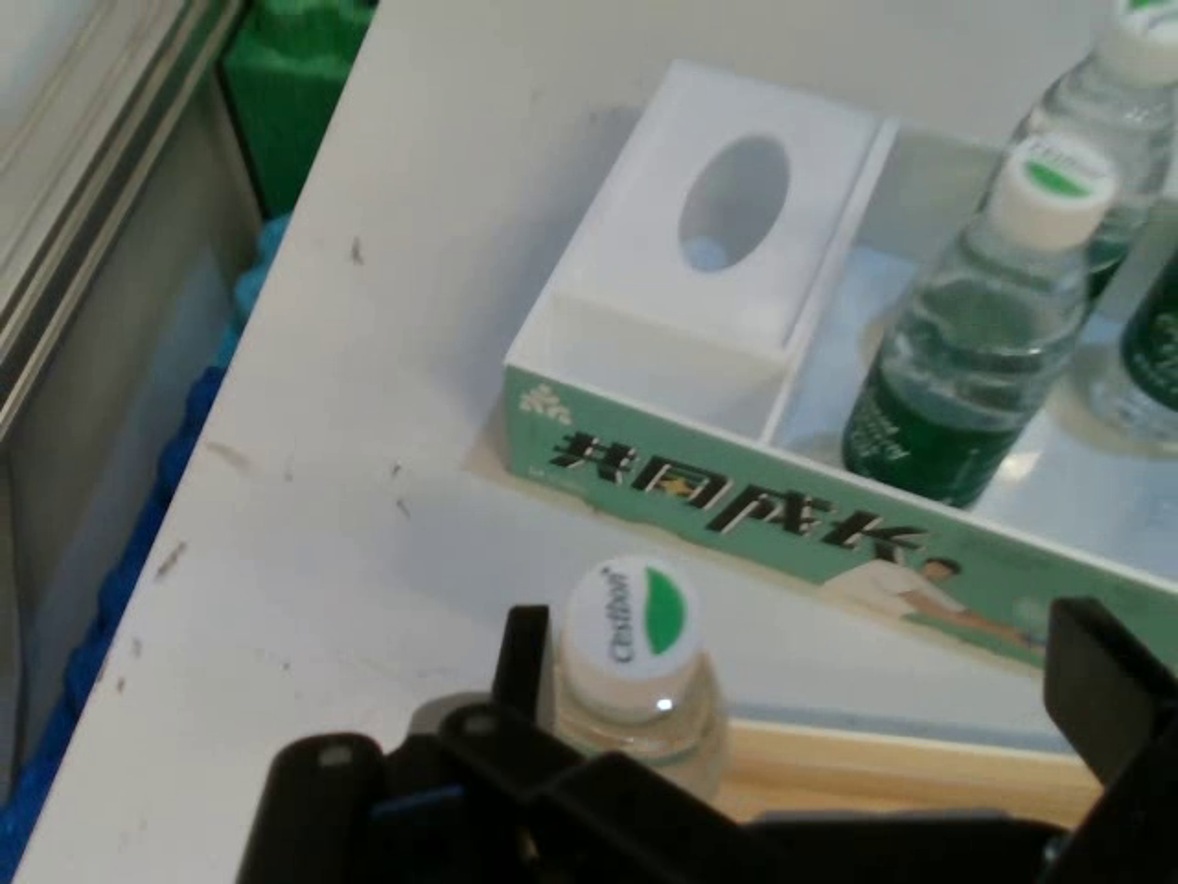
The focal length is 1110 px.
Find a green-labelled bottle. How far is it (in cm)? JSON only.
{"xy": [976, 350], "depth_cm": 36.3}
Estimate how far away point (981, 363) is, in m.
0.36
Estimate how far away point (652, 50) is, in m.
0.66
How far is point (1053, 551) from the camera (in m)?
0.38
